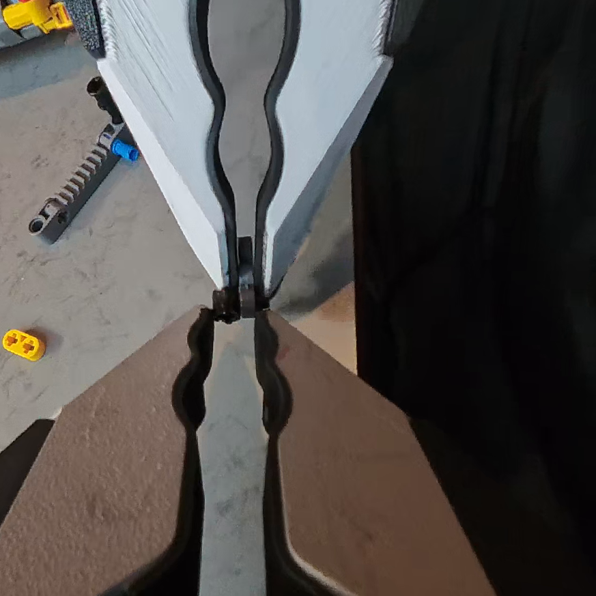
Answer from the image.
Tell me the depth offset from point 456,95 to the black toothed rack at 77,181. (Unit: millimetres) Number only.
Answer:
-85
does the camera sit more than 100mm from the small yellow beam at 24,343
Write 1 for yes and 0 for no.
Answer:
1
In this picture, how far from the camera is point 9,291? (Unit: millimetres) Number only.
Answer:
190
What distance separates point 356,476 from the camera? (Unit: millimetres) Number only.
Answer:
83
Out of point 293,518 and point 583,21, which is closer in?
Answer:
point 293,518
